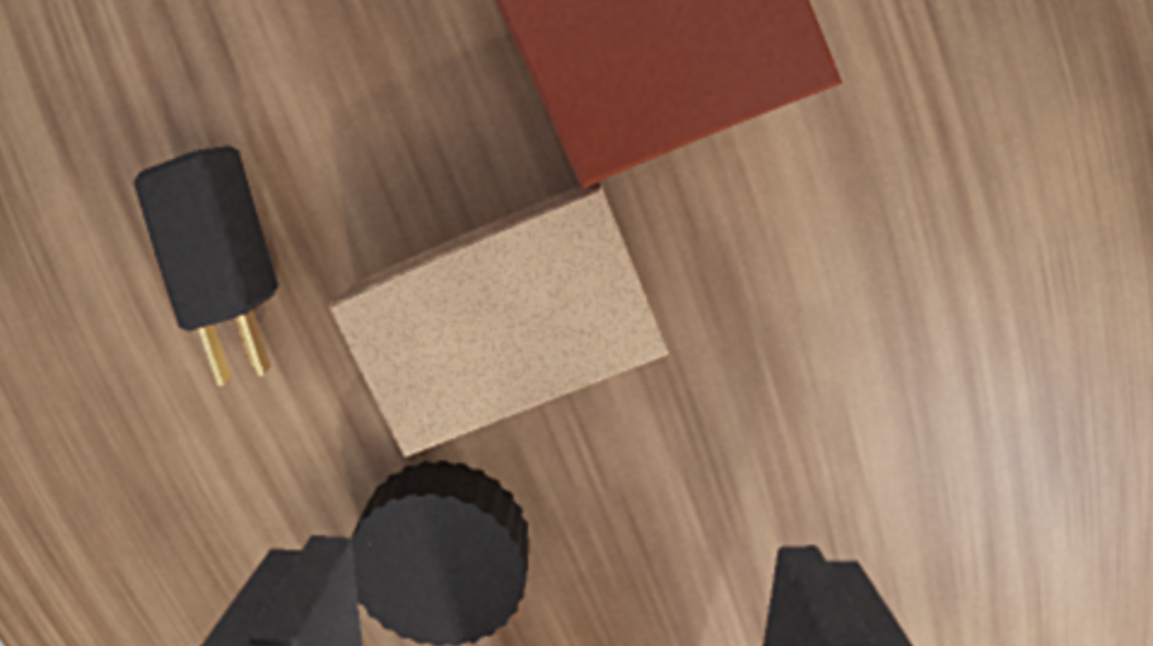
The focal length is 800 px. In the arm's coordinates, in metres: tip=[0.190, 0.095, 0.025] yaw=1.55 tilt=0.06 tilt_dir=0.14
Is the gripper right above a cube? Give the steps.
Cube: at (654, 3)
Going straight down, the gripper lands at: (564, 352)
Error right in the picture ≈ 0.016 m
Error up in the picture ≈ 0.078 m
Picture right, in the arm's axes = (cos(yaw), sin(yaw)) = (cos(1.55), sin(1.55)) = (0.021, 1.000)
Picture up, in the arm's axes = (-sin(yaw), cos(yaw)) = (-1.000, 0.021)
Move = error right · picture right + error up · picture up = 0.016 · (0.021, 1.000) + 0.078 · (-1.000, 0.021) = (-0.078, 0.018) m
New position = tip + move = (0.190, 0.095) + (-0.078, 0.018) = (0.112, 0.113) m
Length of the move = √((-0.078)² + 0.018²) = 0.080 m
Lined up (within 0.02 m)? 0.080 ≥ 0.02, so no
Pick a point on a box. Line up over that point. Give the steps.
Box: at (500, 319)
Going straight down, the gripper lands at: (564, 352)
Error right in the picture ≈ -0.016 m
Error up in the picture ≈ 0.008 m
Picture right, in the arm's axes = (cos(yaw), sin(yaw)) = (cos(1.55), sin(1.55)) = (0.021, 1.000)
Picture up, in the arm's axes = (-sin(yaw), cos(yaw)) = (-1.000, 0.021)
Move = error right · picture right + error up · picture up = -0.016 · (0.021, 1.000) + 0.008 · (-1.000, 0.021) = (-0.008, -0.016) m
New position = tip + move = (0.190, 0.095) + (-0.008, -0.016) = (0.182, 0.079) m
Length of the move = √((-0.008)² + (-0.016)²) = 0.018 m
Lined up before moving (within 0.02 m)? 0.018 < 0.02, so yes
